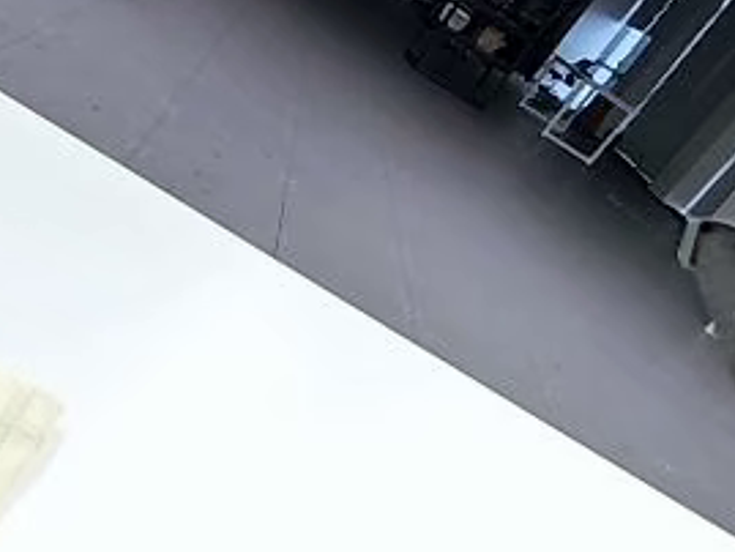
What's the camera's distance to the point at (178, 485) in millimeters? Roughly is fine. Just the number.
288

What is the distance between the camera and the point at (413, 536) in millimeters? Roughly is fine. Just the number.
346

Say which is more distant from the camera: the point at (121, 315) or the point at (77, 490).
point at (121, 315)

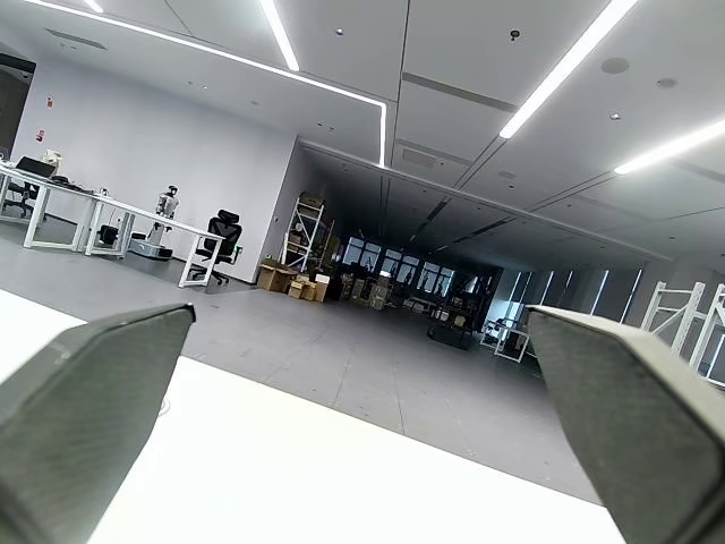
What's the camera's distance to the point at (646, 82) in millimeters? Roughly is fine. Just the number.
1991

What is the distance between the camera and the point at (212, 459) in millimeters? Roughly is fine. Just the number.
292

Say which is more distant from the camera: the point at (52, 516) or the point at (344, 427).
point at (344, 427)

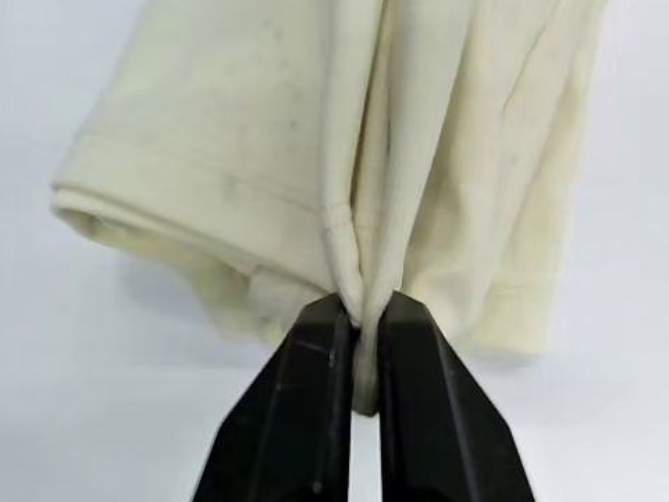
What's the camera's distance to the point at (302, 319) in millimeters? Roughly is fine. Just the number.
76

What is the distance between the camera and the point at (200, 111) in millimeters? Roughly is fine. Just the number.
129

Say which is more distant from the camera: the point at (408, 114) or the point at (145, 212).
point at (145, 212)

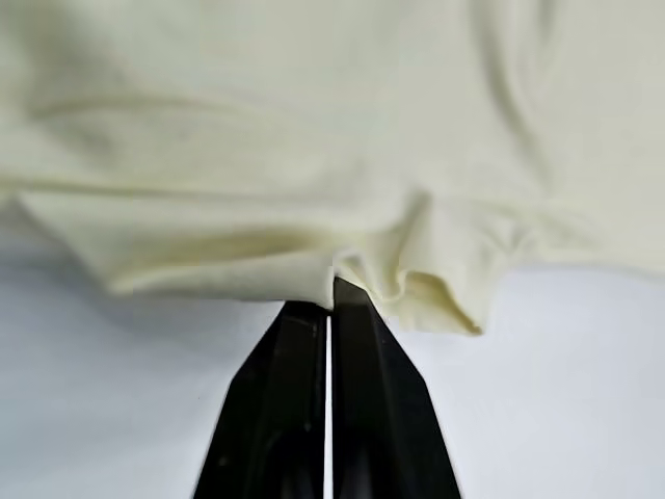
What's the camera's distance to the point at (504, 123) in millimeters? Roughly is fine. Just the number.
163

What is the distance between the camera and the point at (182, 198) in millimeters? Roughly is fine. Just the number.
107

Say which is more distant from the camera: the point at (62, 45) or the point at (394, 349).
point at (62, 45)

